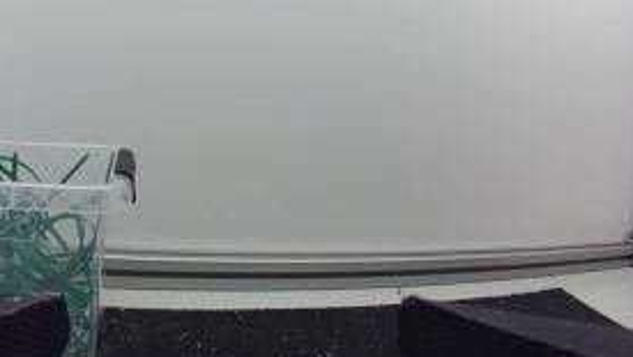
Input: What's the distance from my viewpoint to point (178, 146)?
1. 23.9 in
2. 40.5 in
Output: 1
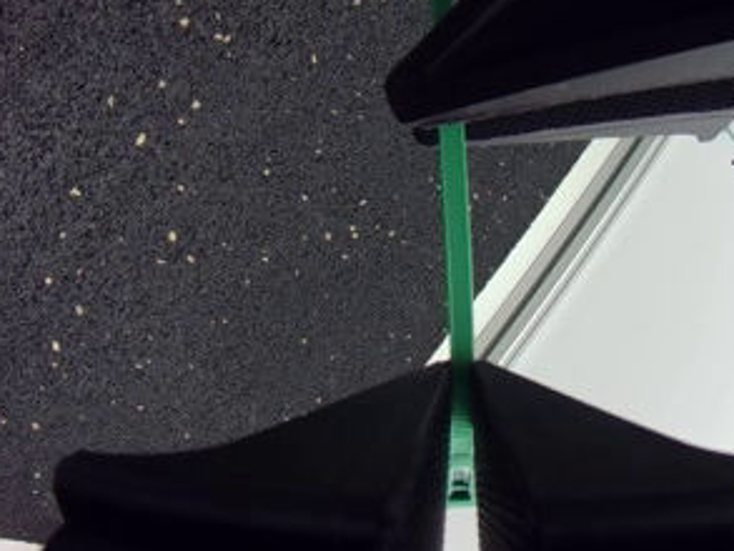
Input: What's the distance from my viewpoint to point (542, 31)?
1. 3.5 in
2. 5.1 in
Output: 1
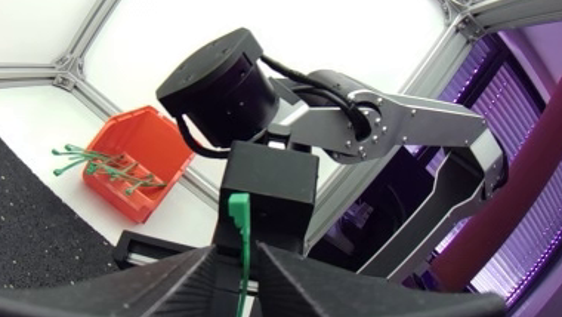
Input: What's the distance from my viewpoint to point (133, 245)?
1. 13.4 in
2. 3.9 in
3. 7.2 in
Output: 3
